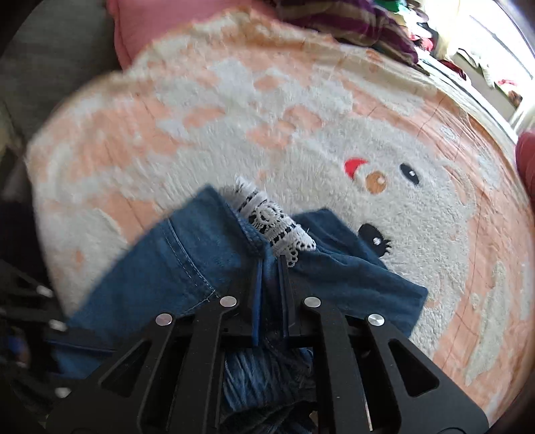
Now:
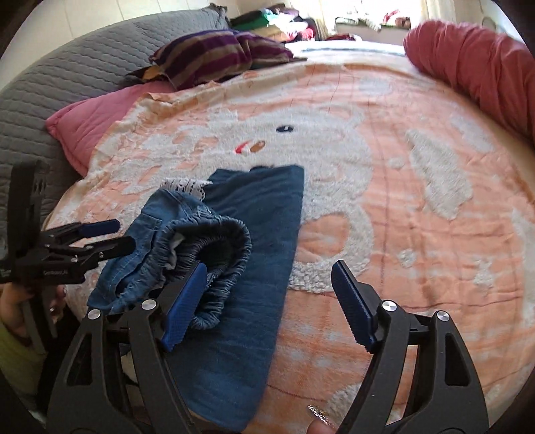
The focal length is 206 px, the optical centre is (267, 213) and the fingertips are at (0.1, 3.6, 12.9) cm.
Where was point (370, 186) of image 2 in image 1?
[448, 327]
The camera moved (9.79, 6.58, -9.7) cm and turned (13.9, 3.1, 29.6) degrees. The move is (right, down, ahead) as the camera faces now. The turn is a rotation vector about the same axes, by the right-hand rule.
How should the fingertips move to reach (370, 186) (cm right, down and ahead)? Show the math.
Match in image 1: (448, 327)
Lens distortion: too large to triangulate
Depth by eye ≈ 20.5 cm
Right of the camera ≈ 11.3 cm
Down from the camera ≈ -2.9 cm
Offset = (right, down, depth) - fingertips = (11.3, -2.9, 20.5) - (0.1, 3.6, 12.9) = (11.2, -6.5, 7.6) cm
Would closing now pinch that exact spot? no
